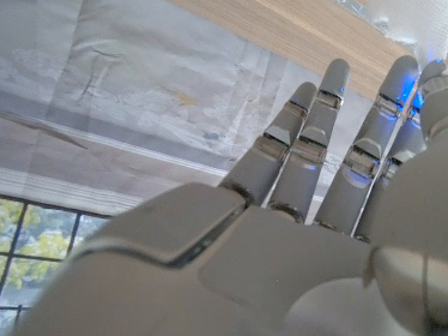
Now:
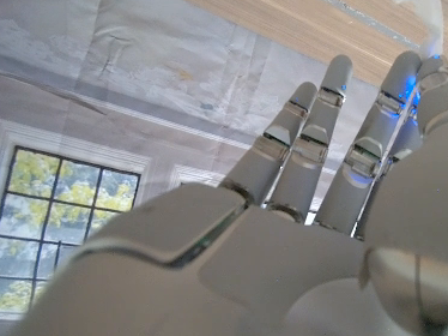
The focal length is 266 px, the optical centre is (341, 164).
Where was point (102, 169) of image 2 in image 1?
[79, 215]
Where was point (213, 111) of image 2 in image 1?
[219, 141]
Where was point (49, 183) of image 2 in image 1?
[9, 233]
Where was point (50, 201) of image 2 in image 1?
[9, 256]
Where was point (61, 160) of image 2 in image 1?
[26, 204]
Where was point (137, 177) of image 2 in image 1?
hidden
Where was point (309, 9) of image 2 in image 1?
[355, 38]
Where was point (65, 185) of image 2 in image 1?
[30, 236]
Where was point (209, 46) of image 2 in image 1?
[215, 65]
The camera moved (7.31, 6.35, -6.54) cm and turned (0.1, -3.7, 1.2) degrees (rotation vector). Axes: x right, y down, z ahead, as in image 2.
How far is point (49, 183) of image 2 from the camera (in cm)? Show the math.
Same point in image 1: (9, 233)
Lens distortion: small, but non-square pixels can throw off triangulation
Depth by eye ≈ 43.1 cm
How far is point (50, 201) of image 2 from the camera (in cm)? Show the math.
Same point in image 1: (9, 256)
Lens distortion: small, but non-square pixels can throw off triangulation
Depth by eye ≈ 43.6 cm
